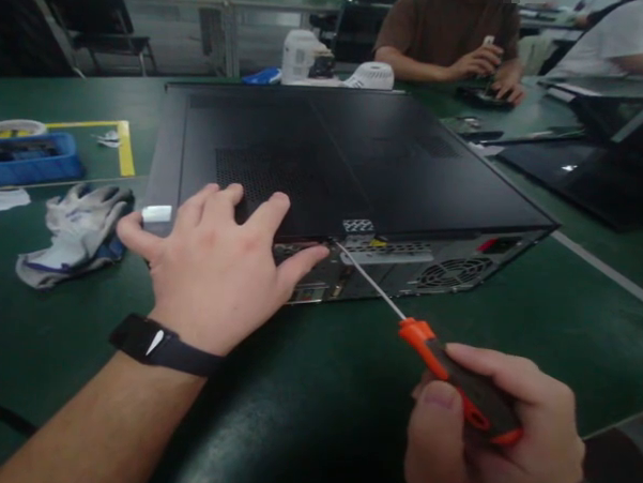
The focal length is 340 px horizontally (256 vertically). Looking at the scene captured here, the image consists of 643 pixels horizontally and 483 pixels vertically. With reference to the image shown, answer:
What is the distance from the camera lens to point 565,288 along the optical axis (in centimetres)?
48.4

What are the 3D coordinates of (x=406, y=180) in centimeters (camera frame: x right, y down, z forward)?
(20.2, -19.6, 85.5)

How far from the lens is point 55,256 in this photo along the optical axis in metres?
0.377

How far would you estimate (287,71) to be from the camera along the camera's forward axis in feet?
3.008

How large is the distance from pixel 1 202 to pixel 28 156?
0.128 metres

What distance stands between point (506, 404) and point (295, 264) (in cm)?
16.2

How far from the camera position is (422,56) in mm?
1184

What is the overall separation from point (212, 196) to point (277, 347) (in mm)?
221

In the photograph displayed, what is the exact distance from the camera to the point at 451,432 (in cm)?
15.7

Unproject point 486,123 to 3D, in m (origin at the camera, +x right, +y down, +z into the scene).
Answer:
(0.414, -0.400, 0.917)

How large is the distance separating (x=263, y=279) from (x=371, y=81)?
2.164 feet

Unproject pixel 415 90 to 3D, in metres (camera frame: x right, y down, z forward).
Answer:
(0.281, -0.621, 1.093)

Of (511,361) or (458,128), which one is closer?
(511,361)

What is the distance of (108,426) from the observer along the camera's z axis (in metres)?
0.154

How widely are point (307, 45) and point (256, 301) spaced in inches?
38.41

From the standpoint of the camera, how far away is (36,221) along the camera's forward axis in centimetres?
42.7

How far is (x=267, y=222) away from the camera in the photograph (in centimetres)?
23.7

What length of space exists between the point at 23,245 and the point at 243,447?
39.0 cm

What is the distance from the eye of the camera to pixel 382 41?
1188 millimetres
